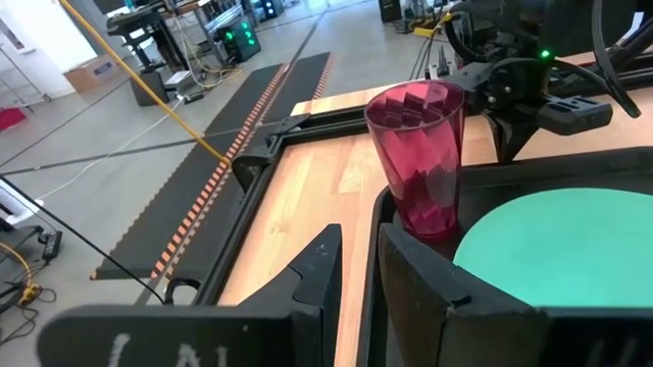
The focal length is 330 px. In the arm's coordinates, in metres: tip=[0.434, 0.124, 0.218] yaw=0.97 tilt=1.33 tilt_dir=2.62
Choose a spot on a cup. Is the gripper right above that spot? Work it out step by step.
Cup: at (420, 153)
Going straight down, the gripper lands: below the picture
Error right in the picture ≈ 0.048 m
Error up in the picture ≈ 0.179 m
Picture right, in the arm's axes = (cos(yaw), sin(yaw)) = (cos(0.97), sin(0.97)) = (0.565, 0.825)
Picture up, in the arm's axes = (-sin(yaw), cos(yaw)) = (-0.825, 0.565)
Move = error right * picture right + error up * picture up = 0.048 * (0.565, 0.825) + 0.179 * (-0.825, 0.565) = (-0.121, 0.141) m
Target = tip + move = (0.434, 0.124) + (-0.121, 0.141) = (0.313, 0.265) m
Distance to move = sqrt((-0.121)^2 + 0.141^2) = 0.186 m
Lined up (within 0.02 m)? 0.186 >= 0.02, so no
